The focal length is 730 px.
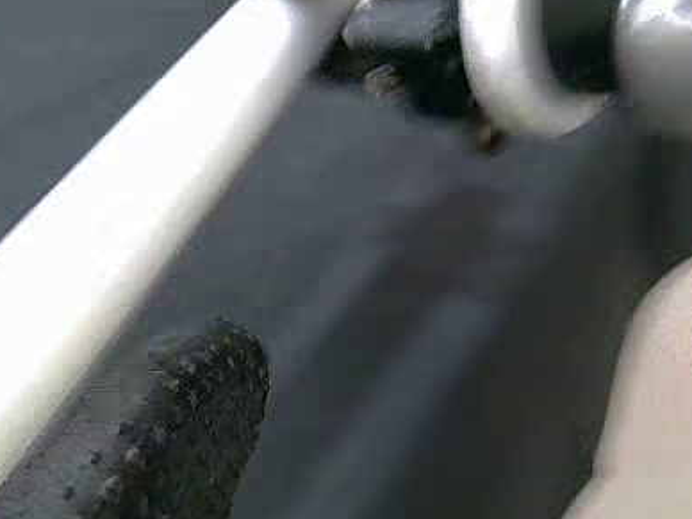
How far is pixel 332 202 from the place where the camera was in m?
0.340

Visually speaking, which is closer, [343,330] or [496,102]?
[496,102]

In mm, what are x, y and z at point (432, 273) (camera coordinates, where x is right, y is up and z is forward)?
(35, -6, 295)

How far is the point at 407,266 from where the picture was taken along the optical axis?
0.301 metres

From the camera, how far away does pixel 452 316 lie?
277 millimetres

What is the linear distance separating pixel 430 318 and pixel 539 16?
14.2 cm

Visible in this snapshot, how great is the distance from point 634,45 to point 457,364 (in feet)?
0.470

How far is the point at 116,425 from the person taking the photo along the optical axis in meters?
0.071

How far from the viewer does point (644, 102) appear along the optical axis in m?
0.151

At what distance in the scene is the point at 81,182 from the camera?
0.185m

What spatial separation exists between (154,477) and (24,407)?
9.4 cm

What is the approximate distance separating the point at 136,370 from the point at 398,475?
168mm

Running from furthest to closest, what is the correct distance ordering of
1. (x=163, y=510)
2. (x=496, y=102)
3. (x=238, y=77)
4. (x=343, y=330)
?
(x=343, y=330)
(x=238, y=77)
(x=496, y=102)
(x=163, y=510)

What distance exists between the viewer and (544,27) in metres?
0.159

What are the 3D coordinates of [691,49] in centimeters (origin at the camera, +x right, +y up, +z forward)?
(6.8, 4.2, 13.7)

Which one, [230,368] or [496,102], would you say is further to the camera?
[496,102]

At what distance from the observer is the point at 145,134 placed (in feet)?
0.661

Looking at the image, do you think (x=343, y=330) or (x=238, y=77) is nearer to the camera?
(x=238, y=77)

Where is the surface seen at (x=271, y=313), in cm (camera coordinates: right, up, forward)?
(-2.8, -2.1, 29.2)

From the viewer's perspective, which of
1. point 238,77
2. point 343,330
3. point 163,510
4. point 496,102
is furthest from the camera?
point 343,330

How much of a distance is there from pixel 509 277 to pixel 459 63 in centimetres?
13.0

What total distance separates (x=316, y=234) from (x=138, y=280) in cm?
15.1

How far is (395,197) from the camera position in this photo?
33.6 cm
